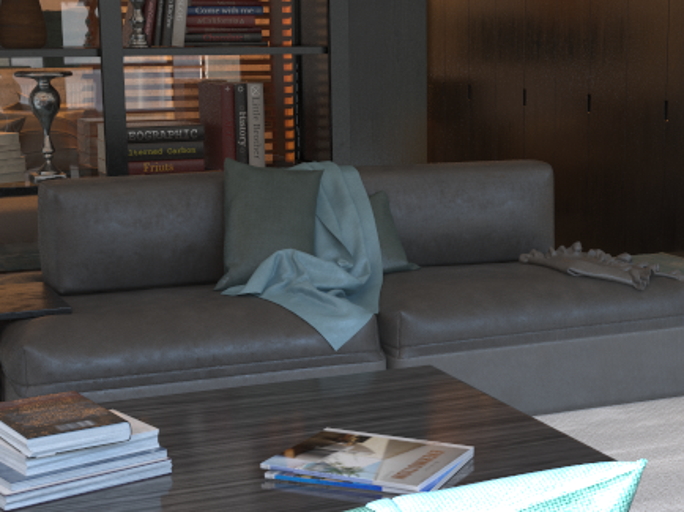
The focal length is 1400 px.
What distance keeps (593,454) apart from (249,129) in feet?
11.6

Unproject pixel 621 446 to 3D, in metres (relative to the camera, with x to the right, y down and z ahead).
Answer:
(0.76, 0.52, 3.72)

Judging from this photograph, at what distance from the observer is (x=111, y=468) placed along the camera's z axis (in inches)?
100

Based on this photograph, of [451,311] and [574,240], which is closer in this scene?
[451,311]

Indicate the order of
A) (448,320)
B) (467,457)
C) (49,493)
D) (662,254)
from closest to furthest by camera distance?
(49,493) < (467,457) < (448,320) < (662,254)

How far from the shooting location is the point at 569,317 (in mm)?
4047

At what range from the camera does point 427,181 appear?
14.6 ft

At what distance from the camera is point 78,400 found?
268cm

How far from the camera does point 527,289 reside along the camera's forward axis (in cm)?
407

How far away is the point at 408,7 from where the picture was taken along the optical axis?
19.2ft

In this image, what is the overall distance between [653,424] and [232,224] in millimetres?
1345

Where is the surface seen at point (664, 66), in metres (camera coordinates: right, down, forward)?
(1.59, -0.93, 6.85)

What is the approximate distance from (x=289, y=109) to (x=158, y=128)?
0.77 meters

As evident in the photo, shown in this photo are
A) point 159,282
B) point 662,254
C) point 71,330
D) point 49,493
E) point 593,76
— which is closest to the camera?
point 49,493

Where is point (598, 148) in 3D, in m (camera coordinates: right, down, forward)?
(1.38, -0.58, 7.48)

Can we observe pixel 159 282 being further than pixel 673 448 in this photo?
Yes

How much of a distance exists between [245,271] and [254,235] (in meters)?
0.11

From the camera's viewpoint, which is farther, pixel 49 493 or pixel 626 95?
pixel 626 95

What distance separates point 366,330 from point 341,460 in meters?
1.27

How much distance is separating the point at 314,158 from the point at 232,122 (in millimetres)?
505

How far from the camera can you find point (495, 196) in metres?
4.52

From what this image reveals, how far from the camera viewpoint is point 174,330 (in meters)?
3.68

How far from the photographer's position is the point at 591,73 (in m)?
7.49
